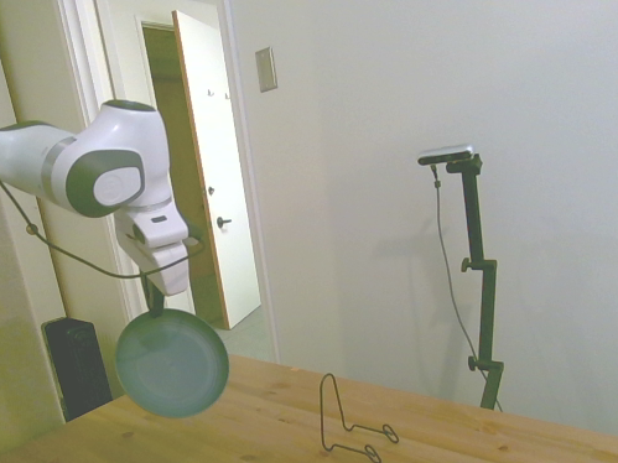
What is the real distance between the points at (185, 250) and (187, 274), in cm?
3.6
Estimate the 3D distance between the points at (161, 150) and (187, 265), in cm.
16.3
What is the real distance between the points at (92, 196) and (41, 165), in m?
0.076
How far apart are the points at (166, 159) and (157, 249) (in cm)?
12.6
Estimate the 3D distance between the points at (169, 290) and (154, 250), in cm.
6.2
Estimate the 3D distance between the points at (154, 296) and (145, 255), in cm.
8.9
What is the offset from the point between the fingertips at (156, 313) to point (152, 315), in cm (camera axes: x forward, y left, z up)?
-1.5, 0.2, -0.2
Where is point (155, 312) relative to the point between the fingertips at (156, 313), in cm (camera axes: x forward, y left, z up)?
-1.6, -0.2, 0.3
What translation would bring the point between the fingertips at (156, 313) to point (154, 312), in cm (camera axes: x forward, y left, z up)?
-1.7, -0.1, 0.3
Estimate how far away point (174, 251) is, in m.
0.692
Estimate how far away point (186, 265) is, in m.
0.707
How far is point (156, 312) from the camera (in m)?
0.827
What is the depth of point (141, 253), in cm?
74.6
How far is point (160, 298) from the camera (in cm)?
81.2
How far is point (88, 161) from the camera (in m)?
0.576
